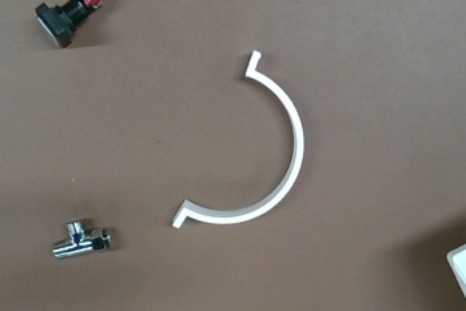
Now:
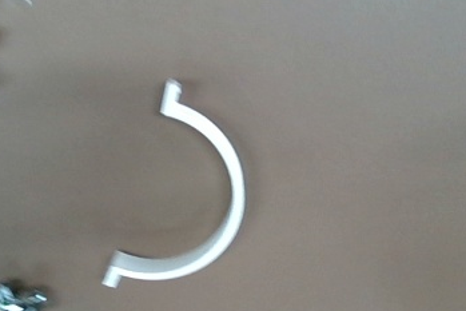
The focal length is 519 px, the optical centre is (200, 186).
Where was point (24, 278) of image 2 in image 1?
[97, 218]
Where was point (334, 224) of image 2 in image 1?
[376, 192]
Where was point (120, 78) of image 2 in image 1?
[212, 46]
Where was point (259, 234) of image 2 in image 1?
[311, 194]
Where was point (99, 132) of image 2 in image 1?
[186, 90]
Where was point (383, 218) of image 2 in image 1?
[418, 189]
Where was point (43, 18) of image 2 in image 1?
out of view
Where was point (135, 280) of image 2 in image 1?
[198, 222]
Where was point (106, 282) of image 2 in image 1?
[173, 224]
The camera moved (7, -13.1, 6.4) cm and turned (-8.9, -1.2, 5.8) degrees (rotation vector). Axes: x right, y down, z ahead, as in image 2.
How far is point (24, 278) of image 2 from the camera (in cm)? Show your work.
Same point in image 1: (97, 218)
Lens distortion: small
Without the rotation = (97, 218) rotated by (8.9, 1.2, -5.8) degrees = (108, 147)
Disparity in y = 147 - 278 = -131 px
Pixels from centre = 147 - 186 = -39 px
Depth = (focal length * move down - pixels from centre * move ahead) / disparity = (519 * (-13.1) - (-39) * 6.4) / (-131) = (-6798.9 - (-249.6)) / (-131) = -6549.3 / (-131) = 50.0 cm
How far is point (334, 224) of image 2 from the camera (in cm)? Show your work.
Same point in image 1: (376, 192)
Lens distortion: small
Without the rotation = (376, 192) rotated by (8.9, 1.2, -5.8) degrees = (386, 92)
Disparity in y = 92 - 224 = -132 px
Pixels from centre = 92 - 186 = -94 px
Depth = (focal length * move down - pixels from centre * move ahead) / disparity = (519 * (-13.1) - (-94) * 6.4) / (-132) = (-6798.9 - (-601.6)) / (-132) = -6197.3 / (-132) = 46.9 cm
